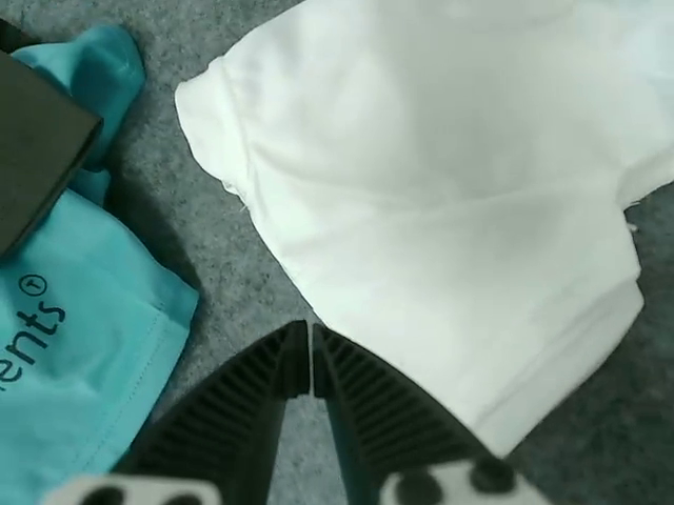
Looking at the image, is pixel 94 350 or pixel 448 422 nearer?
pixel 448 422

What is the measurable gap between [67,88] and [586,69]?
0.225 meters

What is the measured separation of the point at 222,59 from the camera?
20.8 centimetres

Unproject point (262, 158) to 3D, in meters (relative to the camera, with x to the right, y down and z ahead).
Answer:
(-0.032, -0.042, 0.211)

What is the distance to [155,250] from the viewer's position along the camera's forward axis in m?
0.250

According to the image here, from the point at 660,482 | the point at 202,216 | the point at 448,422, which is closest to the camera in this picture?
the point at 448,422

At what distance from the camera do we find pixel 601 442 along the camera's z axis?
197 mm

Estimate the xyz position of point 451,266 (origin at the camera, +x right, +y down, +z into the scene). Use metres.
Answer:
(0.052, 0.006, 0.213)

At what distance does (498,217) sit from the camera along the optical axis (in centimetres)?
20.7

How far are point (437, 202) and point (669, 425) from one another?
0.130m

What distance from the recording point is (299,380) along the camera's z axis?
0.121m

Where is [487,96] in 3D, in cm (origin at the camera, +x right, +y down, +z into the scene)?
(6.7, -6.9, 20.9)

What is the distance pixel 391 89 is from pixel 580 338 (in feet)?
0.439

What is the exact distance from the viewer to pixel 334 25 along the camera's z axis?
0.680 feet

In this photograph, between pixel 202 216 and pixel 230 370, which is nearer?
pixel 230 370

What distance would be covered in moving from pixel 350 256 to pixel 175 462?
149 millimetres

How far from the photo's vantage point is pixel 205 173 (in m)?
0.243

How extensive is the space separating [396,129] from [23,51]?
17.7cm

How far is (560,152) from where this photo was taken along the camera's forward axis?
20.1 cm

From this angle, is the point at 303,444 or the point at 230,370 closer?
the point at 230,370

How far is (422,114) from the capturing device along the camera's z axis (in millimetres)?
214

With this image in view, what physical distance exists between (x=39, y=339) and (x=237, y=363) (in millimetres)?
144

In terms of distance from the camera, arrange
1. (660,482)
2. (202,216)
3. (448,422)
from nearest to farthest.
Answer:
(448,422) < (660,482) < (202,216)
